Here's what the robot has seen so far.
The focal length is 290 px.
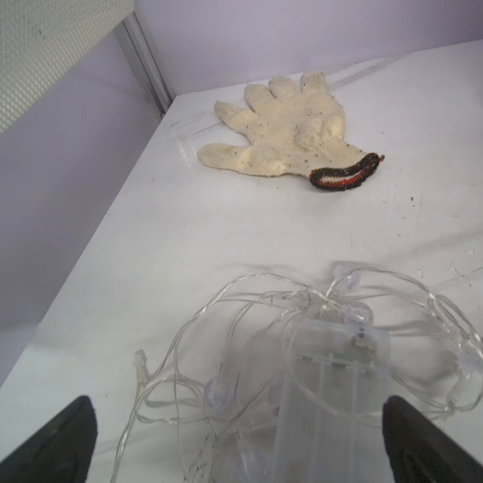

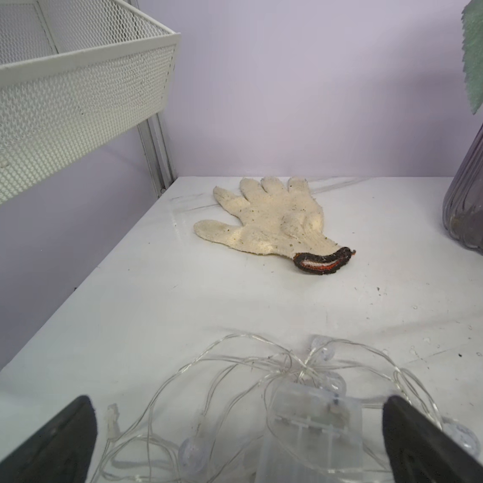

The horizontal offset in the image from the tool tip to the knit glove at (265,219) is 3 cm right.
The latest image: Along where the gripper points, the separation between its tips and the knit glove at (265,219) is 26 cm.
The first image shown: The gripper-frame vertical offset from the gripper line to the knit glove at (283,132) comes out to 6 cm up.
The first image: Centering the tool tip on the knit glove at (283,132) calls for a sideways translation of 4 cm right.
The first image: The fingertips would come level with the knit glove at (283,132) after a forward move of 25 cm.
